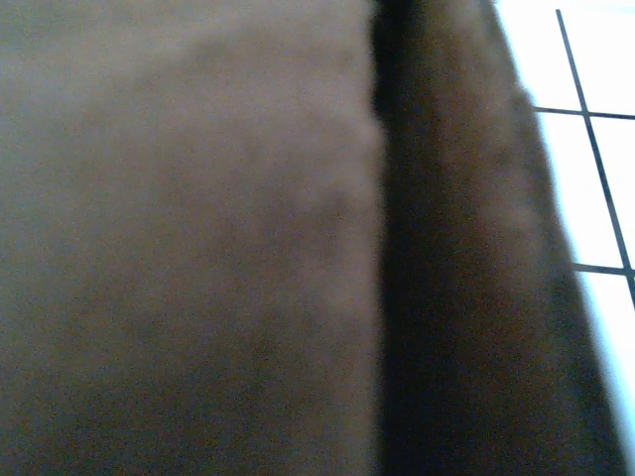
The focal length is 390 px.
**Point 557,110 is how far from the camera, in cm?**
The depth is 22.7 centimetres.

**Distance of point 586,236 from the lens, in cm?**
19.0 centimetres or so.

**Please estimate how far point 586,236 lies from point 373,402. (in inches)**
I get 6.8 inches.

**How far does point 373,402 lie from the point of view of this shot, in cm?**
I'd estimate 7.2 centimetres.

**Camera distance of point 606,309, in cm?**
17.4 centimetres or so.

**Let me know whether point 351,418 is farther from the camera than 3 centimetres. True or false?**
true

